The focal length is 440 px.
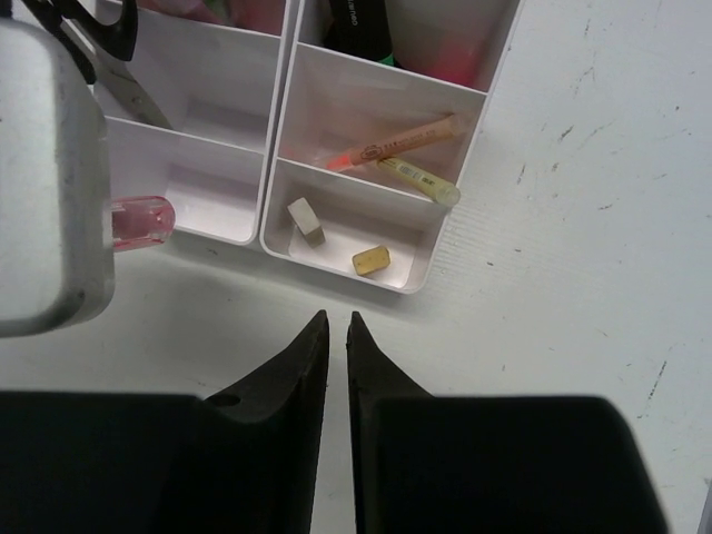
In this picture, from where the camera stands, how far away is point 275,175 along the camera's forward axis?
0.750 feet

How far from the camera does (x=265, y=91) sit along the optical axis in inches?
10.64

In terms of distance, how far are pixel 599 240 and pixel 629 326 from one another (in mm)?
64

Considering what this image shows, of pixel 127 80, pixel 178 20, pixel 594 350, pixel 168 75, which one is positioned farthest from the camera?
pixel 594 350

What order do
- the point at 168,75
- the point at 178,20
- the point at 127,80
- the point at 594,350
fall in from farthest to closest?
the point at 594,350
the point at 168,75
the point at 127,80
the point at 178,20

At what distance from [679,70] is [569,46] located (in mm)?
81

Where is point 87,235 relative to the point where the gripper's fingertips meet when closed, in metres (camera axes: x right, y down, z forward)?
(-0.031, -0.022, -0.090)

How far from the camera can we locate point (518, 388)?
1.000ft

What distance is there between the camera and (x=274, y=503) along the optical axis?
5.6 centimetres

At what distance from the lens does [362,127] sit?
27.9 centimetres

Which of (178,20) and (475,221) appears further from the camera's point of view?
(475,221)

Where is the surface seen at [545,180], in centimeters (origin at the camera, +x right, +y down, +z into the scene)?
(13.6, -6.7, 31.1)

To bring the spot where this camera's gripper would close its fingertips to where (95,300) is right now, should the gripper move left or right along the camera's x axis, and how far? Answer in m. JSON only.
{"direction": "left", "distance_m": 0.031}

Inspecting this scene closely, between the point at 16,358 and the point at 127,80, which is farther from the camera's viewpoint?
the point at 16,358

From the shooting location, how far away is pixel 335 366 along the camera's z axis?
9.6cm

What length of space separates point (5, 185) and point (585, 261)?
328 mm

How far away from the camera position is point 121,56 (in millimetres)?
214

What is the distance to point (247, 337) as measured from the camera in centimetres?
31.0

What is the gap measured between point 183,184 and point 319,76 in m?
0.144

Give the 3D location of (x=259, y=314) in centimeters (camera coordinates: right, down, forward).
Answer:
(-6.9, 2.9, 31.1)

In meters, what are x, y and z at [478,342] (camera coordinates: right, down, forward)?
(0.086, 0.048, 0.307)

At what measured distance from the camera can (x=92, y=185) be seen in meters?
0.063

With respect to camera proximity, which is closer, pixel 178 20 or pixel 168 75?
pixel 178 20

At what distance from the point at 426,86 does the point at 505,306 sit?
168mm

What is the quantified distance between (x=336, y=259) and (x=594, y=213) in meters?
0.188

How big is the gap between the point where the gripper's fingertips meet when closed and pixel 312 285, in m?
0.164

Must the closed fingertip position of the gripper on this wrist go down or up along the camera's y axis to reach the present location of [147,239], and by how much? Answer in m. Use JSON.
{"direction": "up", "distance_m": 0.031}
